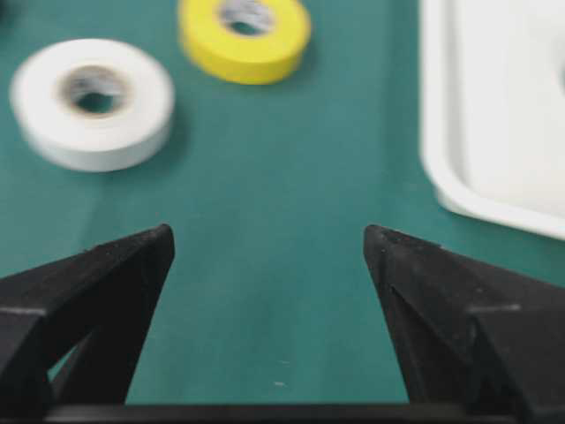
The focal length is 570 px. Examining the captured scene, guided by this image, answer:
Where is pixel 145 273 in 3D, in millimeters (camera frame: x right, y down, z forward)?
(-31, 12, 131)

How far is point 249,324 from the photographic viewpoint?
0.272 m

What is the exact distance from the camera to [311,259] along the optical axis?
29.6 centimetres

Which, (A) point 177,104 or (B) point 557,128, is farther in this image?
(B) point 557,128

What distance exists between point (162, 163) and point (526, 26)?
0.298 m

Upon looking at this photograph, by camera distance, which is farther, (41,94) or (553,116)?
(553,116)

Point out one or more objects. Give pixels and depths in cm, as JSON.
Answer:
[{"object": "white roll", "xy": [93, 103], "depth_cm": 31.8}]

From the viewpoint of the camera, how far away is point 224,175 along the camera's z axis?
1.022ft

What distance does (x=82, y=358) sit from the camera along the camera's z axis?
4.77 inches

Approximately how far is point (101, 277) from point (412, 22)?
1.175 ft

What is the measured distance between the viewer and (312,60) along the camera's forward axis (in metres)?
0.368

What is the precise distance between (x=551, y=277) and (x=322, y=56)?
192 millimetres

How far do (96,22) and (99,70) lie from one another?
5.8 centimetres

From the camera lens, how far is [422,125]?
1.174 ft

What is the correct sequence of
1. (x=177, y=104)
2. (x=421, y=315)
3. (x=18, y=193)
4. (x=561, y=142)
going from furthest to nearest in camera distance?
(x=561, y=142)
(x=177, y=104)
(x=18, y=193)
(x=421, y=315)

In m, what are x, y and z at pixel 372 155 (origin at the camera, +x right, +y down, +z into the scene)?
(0.055, -0.038, 0.338)

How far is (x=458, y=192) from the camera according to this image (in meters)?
0.287

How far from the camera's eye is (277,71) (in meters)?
0.346
